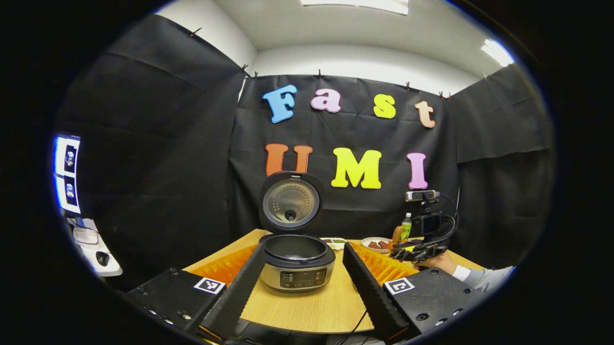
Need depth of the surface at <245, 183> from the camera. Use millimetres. Close to 1079 mm.
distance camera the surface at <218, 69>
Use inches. I'd say 33.8 in.
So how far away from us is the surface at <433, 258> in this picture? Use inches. About 8.8 in.
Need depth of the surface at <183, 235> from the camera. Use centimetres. The surface at <183, 235> sits about 72.1 cm away.
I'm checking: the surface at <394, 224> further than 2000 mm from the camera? No
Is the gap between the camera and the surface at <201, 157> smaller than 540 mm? No
